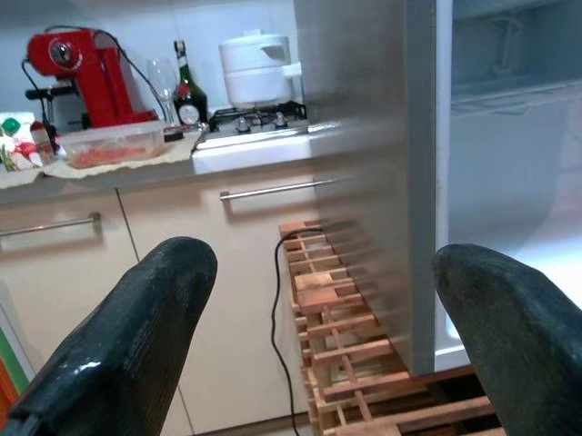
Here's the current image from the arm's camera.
Distance of pixel column 20, row 354 from the lens? Answer in mm. Answer in JSON.
=> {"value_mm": 777}
As seen in the photo, which lies farther from the camera: pixel column 207, row 230 or pixel column 441, row 27? Answer in JSON.
=> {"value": "pixel column 207, row 230"}
how far apart pixel column 441, row 27 and pixel column 207, row 230
Answer in mm. Answer in JSON.
=> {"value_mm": 589}
Depth-wise, the counter seen at column 137, row 167 or pixel column 56, row 17: which comes first? Answer in JSON.
=> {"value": "counter seen at column 137, row 167"}
which is nearer, pixel column 471, row 248 or pixel column 285, row 168
Answer in JSON.
=> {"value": "pixel column 471, row 248"}
